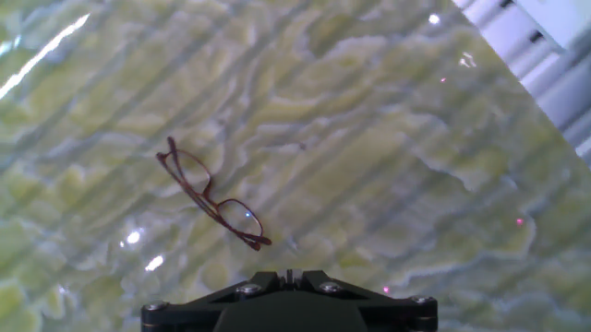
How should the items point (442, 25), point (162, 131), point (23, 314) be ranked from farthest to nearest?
point (23, 314), point (162, 131), point (442, 25)

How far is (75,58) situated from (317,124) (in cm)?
23.8

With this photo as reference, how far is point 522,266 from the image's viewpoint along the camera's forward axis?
385 mm

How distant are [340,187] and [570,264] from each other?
220 mm

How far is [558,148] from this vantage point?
14.72 inches

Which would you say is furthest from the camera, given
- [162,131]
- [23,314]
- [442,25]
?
[23,314]

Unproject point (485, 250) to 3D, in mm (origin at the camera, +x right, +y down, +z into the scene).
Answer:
(172, 81, 386)

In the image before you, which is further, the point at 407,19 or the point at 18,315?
the point at 18,315

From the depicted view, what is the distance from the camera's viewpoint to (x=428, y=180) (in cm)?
38.4

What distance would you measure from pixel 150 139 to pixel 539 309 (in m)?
0.398

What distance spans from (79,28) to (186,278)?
0.851 feet

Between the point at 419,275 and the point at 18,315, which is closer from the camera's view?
the point at 419,275

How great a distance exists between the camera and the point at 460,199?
15.10 inches

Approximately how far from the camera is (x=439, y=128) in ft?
1.245

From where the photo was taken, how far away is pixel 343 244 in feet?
1.297

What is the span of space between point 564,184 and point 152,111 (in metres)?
0.384

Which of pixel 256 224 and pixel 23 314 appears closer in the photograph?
pixel 256 224

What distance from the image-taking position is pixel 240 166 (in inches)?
15.59

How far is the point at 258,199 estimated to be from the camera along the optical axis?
39.8 centimetres

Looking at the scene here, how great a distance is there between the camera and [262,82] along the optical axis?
0.387m

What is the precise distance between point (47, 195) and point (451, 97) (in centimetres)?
39.6

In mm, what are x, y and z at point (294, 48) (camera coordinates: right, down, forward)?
(-4, -104, 382)

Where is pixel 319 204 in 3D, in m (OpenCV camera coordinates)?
(0.020, 0.040, 0.394)
